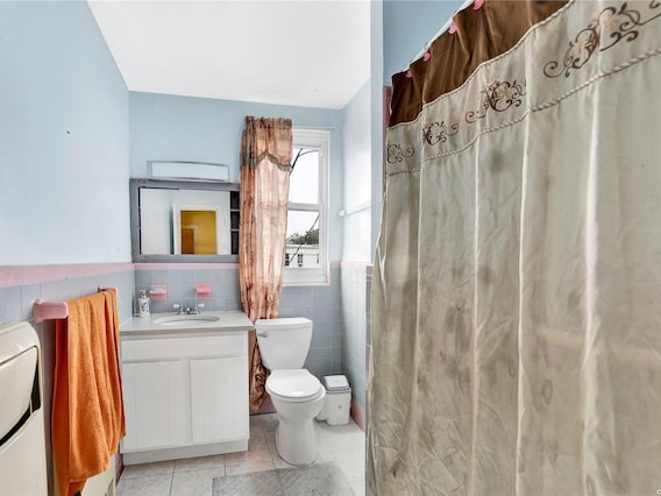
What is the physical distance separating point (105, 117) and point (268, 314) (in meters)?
1.69

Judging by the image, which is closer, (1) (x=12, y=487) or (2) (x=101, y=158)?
(1) (x=12, y=487)

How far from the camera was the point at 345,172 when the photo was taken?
2.93m

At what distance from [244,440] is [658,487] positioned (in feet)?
7.46

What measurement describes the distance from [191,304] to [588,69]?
2.70 meters

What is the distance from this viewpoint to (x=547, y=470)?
574 mm

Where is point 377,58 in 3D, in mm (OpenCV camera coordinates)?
(192, -776, 1410)

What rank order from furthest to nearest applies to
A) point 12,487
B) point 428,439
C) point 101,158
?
point 101,158 → point 428,439 → point 12,487

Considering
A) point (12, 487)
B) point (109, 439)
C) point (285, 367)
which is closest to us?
point (12, 487)

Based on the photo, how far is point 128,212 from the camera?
251 cm

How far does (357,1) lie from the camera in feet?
5.65

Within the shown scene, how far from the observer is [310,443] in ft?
7.09

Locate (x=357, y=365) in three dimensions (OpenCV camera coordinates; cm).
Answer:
(21, 89, 262)

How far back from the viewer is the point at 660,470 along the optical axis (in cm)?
44

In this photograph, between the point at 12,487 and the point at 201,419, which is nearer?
the point at 12,487

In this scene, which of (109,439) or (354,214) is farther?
(354,214)

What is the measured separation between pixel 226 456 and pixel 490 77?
2480mm

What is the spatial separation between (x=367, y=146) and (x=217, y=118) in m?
1.24

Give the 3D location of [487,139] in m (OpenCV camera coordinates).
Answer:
(0.34, -0.23, 0.74)

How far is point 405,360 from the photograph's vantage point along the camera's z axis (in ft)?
3.56

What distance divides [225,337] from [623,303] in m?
2.09

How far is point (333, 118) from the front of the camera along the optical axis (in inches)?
117

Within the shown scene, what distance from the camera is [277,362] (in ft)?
8.40
